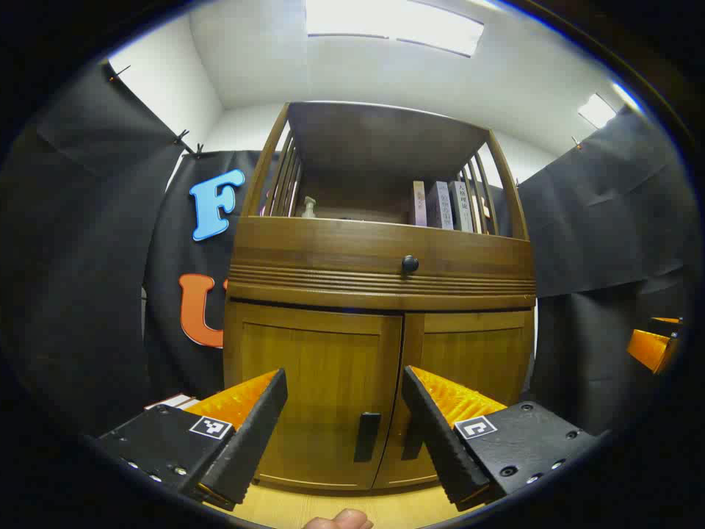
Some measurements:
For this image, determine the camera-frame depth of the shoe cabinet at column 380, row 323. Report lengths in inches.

roughly 12.3 in

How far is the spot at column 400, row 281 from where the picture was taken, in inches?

roughly 12.9 in

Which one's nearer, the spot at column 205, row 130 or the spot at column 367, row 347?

the spot at column 367, row 347

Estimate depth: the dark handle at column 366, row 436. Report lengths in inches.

roughly 11.0 in

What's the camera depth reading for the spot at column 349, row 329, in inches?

roughly 12.2 in

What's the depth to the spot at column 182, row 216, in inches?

roughly 28.2 in

